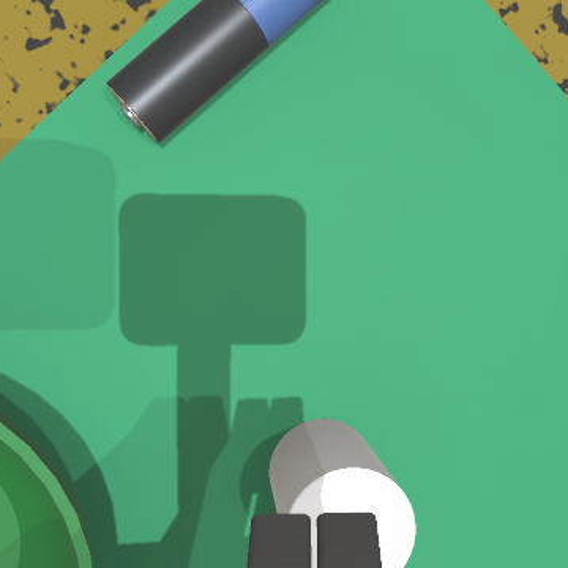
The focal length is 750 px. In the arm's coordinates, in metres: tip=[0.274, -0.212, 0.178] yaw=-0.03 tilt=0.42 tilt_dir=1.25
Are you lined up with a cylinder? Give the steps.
Cylinder: pixel (341, 483)
Going straight down, the gripper lands at: (264, 394)
Gap right in the picture: about 0.014 m
Gap up in the picture: about -0.012 m
Picture right, in the arm's axes = (cos(yaw), sin(yaw)) = (cos(-0.03), sin(-0.03)) = (1.000, -0.030)
Picture up, in the arm's axes = (-sin(yaw), cos(yaw)) = (0.030, 1.000)
Move = gap right * picture right + gap up * picture up = 0.014 * (1.000, -0.030) + (-0.012) * (0.030, 1.000) = (0.014, -0.012) m
New position = tip + move = (0.274, -0.212) + (0.014, -0.012) = (0.288, -0.224) m
Length of the move = sqrt(0.014^2 + (-0.012)^2) = 0.018 m
Lined up (within 0.02 m)? 0.018 < 0.02, so yes
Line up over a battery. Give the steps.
Battery: pixel (199, 59)
Going straight down, the gripper lands at: (264, 394)
Gap right in the picture: about -0.017 m
Gap up in the picture: about 0.094 m
Picture right, in the arm's axes = (cos(yaw), sin(yaw)) = (cos(-0.03), sin(-0.03)) = (1.000, -0.030)
Picture up, in the arm's axes = (-sin(yaw), cos(yaw)) = (0.030, 1.000)
Move = gap right * picture right + gap up * picture up = -0.017 * (1.000, -0.030) + 0.094 * (0.030, 1.000) = (-0.014, 0.095) m
New position = tip + move = (0.274, -0.212) + (-0.014, 0.095) = (0.260, -0.117) m
Length of the move = sqrt((-0.014)^2 + 0.095^2) = 0.096 m
Already lined up (within 0.02 m)? 0.096 >= 0.02, so no
